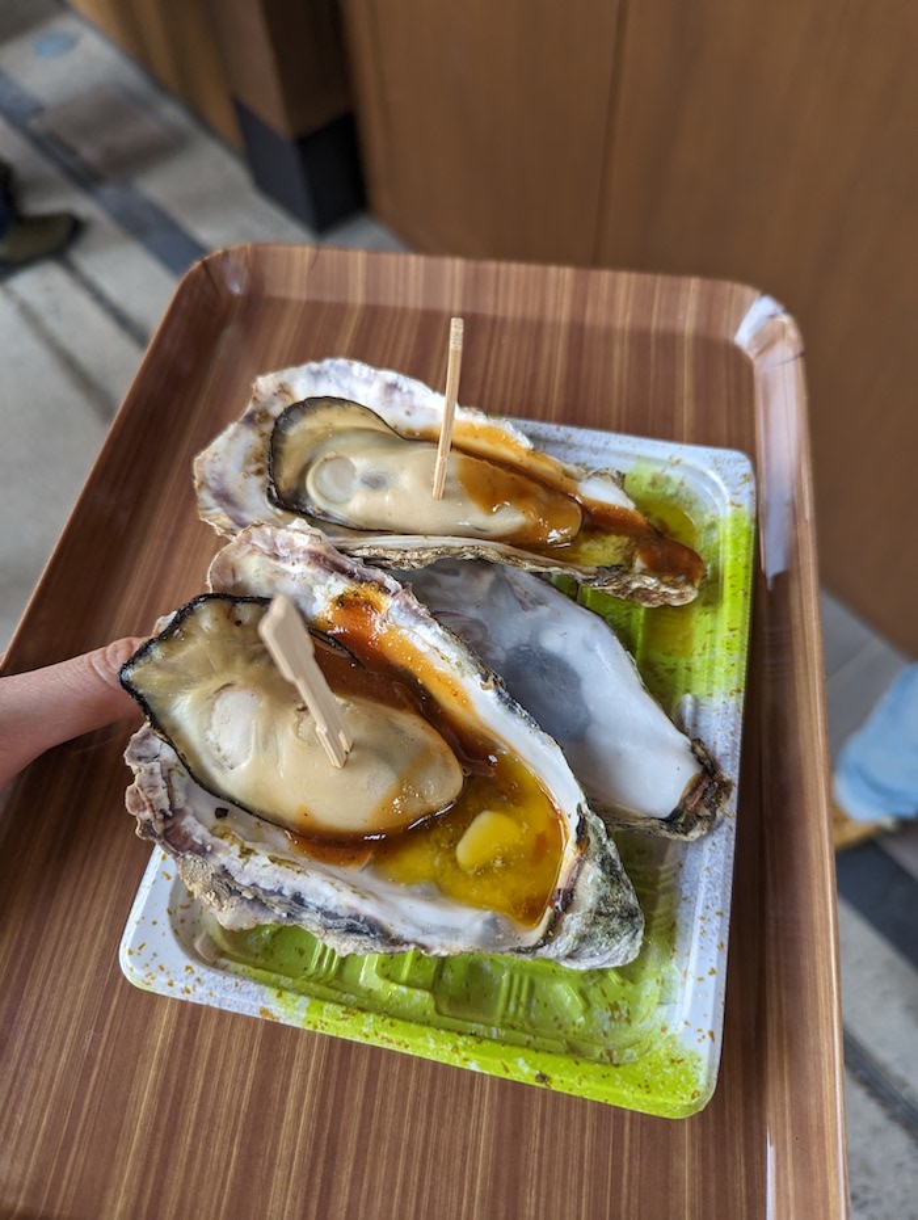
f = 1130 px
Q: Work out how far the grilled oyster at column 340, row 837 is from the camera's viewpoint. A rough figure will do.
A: about 0.26 m
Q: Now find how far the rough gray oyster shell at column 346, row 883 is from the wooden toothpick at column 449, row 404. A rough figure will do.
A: about 0.11 m
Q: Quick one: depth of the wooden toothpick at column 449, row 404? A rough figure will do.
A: about 0.27 m
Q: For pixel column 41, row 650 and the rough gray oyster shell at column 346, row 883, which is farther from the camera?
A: pixel column 41, row 650
